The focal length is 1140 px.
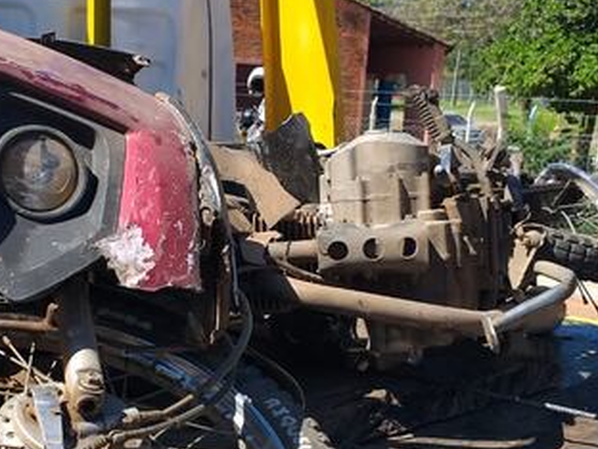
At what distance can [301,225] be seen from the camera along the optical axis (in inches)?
121

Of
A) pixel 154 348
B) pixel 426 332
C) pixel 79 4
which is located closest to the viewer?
pixel 154 348

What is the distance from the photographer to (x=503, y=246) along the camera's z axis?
3.32 meters

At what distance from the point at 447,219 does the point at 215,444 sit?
0.87 meters

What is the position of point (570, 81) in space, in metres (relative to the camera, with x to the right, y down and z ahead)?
(4.88, -2.58, 21.04)

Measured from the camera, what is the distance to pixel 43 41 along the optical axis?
291cm

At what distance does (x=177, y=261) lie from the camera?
225 cm

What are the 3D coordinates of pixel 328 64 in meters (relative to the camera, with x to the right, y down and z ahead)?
(0.12, -0.65, 4.64)

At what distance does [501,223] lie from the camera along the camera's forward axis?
3.30m

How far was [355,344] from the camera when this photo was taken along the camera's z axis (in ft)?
10.2

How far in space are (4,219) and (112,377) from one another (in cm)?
49

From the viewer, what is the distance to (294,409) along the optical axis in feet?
8.51

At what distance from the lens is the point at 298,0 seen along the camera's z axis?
4714mm

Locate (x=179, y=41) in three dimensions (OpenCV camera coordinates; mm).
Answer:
(-454, -689, 4280)

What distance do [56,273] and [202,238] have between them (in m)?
0.32

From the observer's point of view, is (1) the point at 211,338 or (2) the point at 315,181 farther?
(2) the point at 315,181

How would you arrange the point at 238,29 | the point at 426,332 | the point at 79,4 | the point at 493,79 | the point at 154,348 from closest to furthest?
the point at 154,348
the point at 426,332
the point at 79,4
the point at 238,29
the point at 493,79

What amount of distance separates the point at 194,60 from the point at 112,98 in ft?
6.59

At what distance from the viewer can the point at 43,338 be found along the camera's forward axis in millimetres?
2347

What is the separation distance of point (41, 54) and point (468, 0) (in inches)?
1952

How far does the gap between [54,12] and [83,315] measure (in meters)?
1.94

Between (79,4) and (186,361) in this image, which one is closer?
(186,361)
